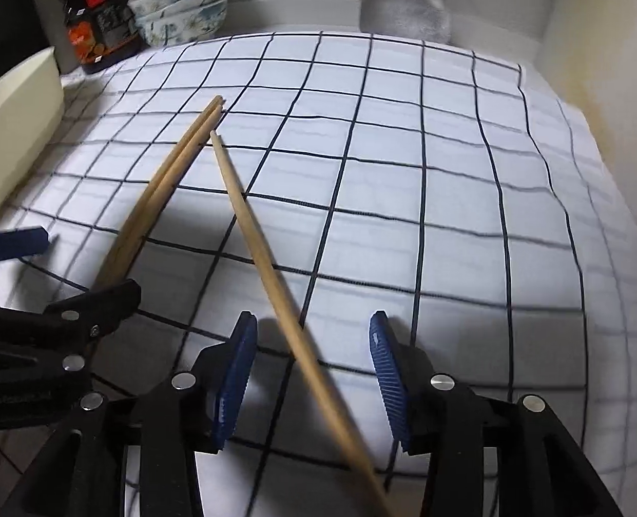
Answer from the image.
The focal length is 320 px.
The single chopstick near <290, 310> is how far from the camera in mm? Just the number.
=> 133
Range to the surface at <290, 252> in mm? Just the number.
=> 149
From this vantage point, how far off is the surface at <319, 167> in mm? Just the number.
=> 177
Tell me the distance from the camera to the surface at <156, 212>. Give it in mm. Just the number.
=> 162
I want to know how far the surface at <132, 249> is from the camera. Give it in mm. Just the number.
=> 147
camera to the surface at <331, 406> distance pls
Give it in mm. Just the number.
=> 112
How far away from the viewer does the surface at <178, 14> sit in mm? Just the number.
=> 238
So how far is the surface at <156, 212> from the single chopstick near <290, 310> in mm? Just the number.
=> 98
